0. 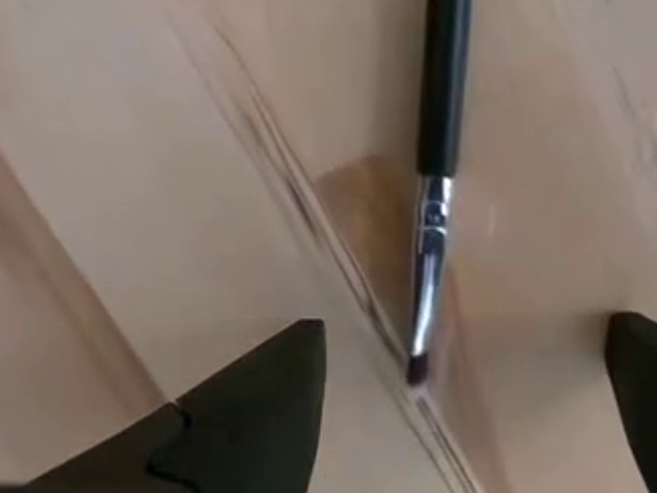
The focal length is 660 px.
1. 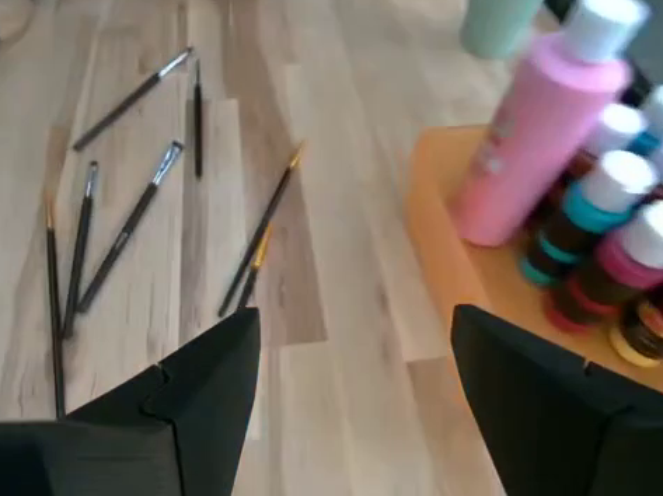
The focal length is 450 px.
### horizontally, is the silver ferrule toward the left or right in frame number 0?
right

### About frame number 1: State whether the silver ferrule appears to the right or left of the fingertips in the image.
left

